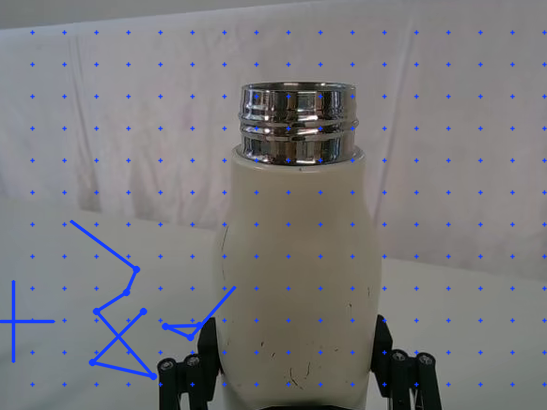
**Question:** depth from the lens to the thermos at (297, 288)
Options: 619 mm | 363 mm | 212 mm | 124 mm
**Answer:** 124 mm

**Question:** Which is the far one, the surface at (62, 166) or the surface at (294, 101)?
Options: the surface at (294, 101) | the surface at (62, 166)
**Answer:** the surface at (62, 166)

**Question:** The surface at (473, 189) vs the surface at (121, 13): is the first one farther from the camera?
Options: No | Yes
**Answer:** No

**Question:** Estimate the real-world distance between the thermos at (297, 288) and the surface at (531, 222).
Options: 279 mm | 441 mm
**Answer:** 441 mm

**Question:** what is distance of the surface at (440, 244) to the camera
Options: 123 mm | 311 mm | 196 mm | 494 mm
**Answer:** 494 mm

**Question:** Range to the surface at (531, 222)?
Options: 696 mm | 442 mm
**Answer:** 442 mm

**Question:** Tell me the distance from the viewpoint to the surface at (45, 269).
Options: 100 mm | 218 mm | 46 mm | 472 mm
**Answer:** 472 mm

